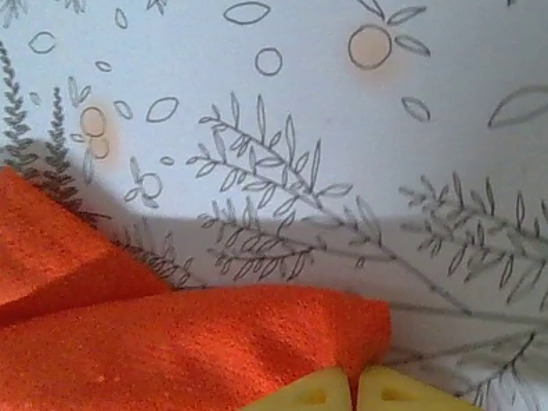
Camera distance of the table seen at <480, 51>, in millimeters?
About 85 millimeters from the camera.
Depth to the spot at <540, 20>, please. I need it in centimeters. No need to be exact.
Its depth is about 8 centimeters.
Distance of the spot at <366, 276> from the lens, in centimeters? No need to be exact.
That's 11 centimeters.
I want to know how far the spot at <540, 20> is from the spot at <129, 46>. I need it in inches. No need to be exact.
~4 inches
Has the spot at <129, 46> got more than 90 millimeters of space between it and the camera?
yep
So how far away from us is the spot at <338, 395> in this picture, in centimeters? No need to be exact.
I'd estimate 8 centimeters.
